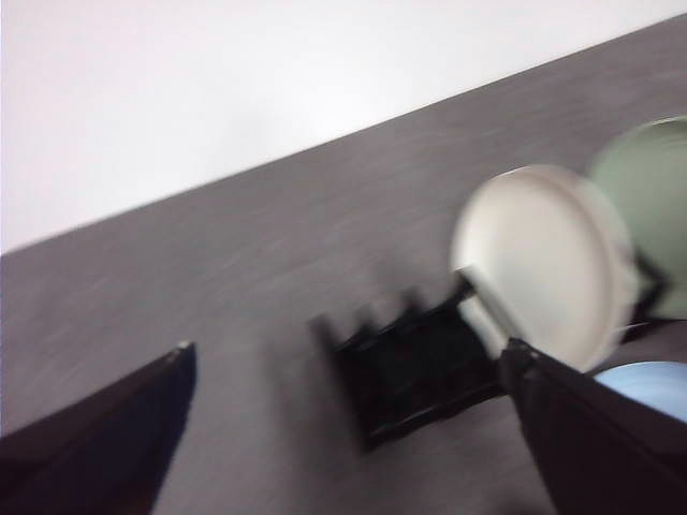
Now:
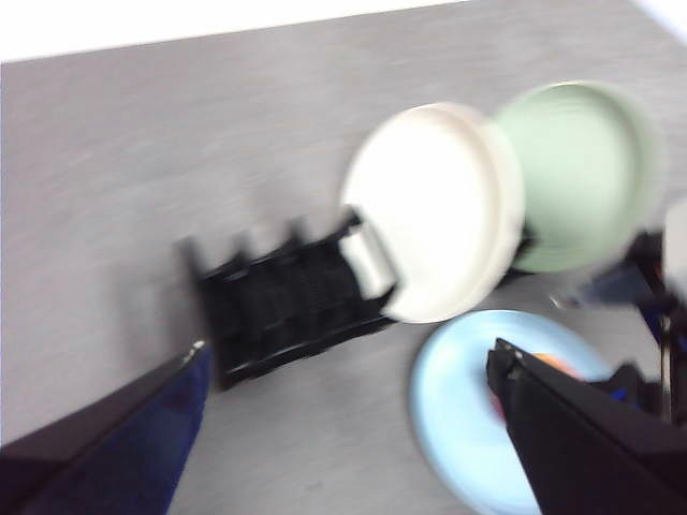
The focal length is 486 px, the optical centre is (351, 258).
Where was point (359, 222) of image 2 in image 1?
[471, 286]
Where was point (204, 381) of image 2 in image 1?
on the gripper
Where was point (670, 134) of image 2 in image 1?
out of view
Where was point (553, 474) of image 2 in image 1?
on the gripper
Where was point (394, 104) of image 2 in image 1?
[492, 170]
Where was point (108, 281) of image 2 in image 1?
[260, 362]
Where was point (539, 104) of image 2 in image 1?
[638, 146]
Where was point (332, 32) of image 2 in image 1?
[425, 119]
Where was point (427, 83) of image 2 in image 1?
[522, 145]
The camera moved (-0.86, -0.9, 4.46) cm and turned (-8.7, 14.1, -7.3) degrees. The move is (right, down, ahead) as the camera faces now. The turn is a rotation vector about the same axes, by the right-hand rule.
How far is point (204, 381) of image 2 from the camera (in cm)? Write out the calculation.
Match in image 1: it moves with the camera, so can't triangulate
Estimated depth ≈ 12.5 cm
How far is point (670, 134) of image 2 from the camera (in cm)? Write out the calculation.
Match in image 1: out of view, so can't triangulate
Estimated depth ≈ 74.1 cm
